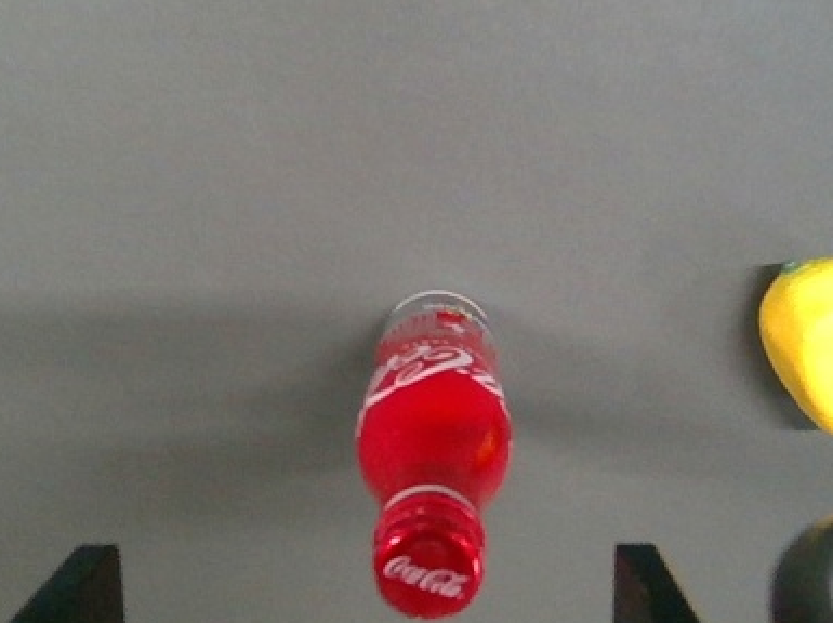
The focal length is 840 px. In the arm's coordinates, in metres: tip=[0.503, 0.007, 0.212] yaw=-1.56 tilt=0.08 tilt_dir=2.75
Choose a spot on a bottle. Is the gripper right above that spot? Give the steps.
Bottle: pixel (435, 422)
Spot straight below the gripper: (387, 391)
Error right in the picture ≈ 0.014 m
Error up in the picture ≈ -0.003 m
Picture right, in the arm's axes = (cos(yaw), sin(yaw)) = (cos(-1.56), sin(-1.56)) = (0.011, -1.000)
Picture up, in the arm's axes = (-sin(yaw), cos(yaw)) = (1.000, 0.011)
Move = error right × picture right + error up × picture up = 0.014 × (0.011, -1.000) + (-0.003) × (1.000, 0.011) = (-0.003, -0.014) m
Target = tip + move = (0.503, 0.007) + (-0.003, -0.014) = (0.500, -0.007) m
Distance to move = √((-0.003)² + (-0.014)²) = 0.014 m
Lined up (within 0.02 m)? 0.014 < 0.02, so yes
